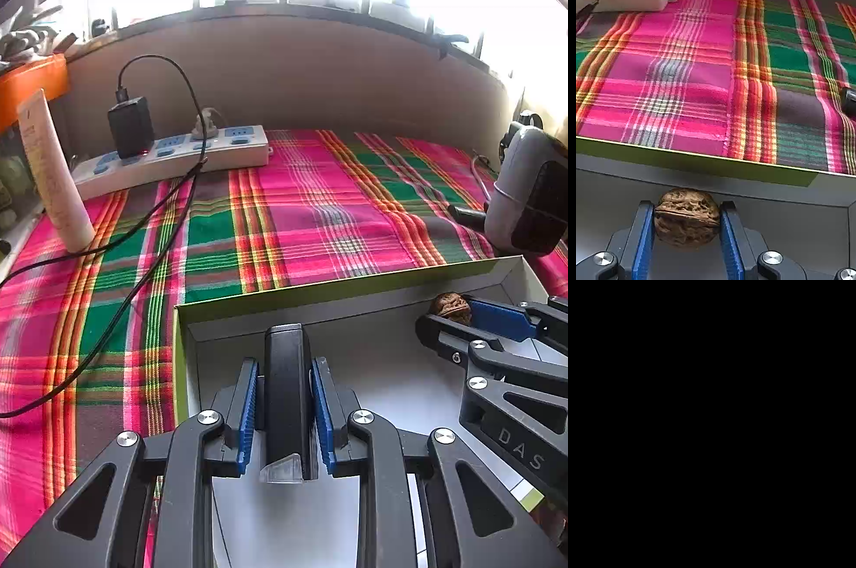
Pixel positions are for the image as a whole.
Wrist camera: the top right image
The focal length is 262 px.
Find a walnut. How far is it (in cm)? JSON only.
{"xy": [687, 218], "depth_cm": 10.5}
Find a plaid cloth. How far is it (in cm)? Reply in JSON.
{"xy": [686, 71], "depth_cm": 19.6}
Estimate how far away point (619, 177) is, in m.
0.14
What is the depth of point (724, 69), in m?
0.20
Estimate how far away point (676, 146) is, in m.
0.16
